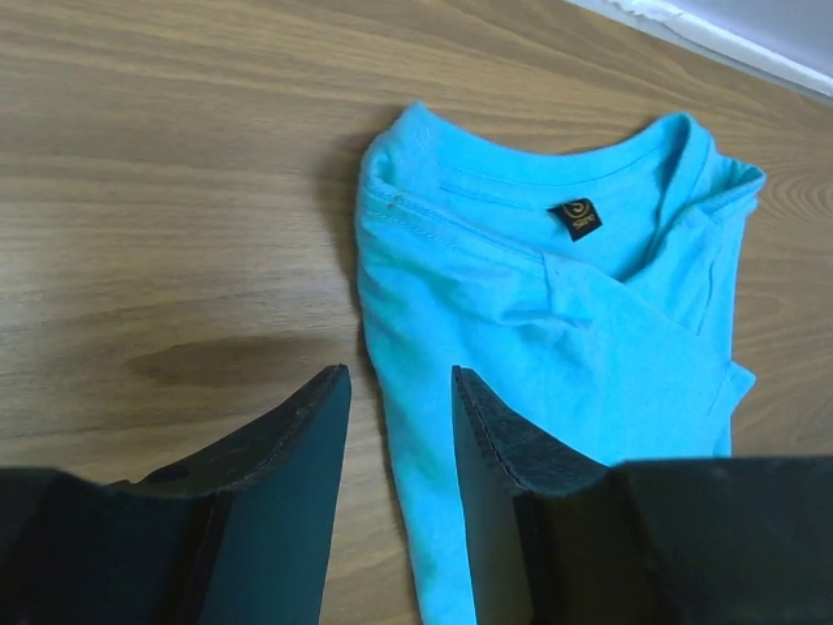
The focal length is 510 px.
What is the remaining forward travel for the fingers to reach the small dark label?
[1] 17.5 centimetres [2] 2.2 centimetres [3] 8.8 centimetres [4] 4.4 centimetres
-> [3] 8.8 centimetres
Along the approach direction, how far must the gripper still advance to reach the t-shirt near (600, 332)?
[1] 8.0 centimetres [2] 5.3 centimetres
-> [2] 5.3 centimetres
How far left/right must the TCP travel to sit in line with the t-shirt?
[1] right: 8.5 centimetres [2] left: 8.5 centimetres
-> [1] right: 8.5 centimetres
